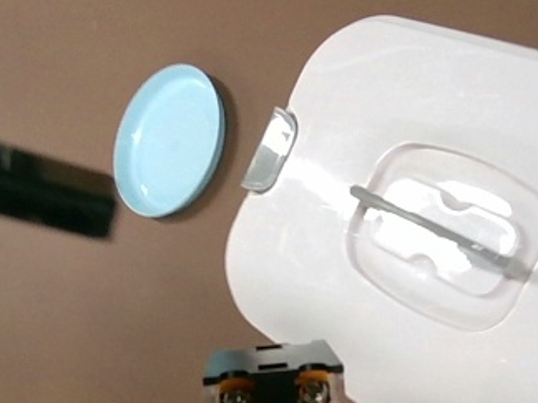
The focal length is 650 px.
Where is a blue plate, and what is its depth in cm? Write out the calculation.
Location: (170, 133)
Endpoints: (169, 67), (169, 213)
Apparent size = 213 - 67 = 146 px
True size ~ 17.8 cm
Distance = focal length * true size / apparent size = 650 * 17.8 / 146 = 79.2 cm
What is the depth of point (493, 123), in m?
0.374
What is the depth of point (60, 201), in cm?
25.2
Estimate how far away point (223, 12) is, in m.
0.747
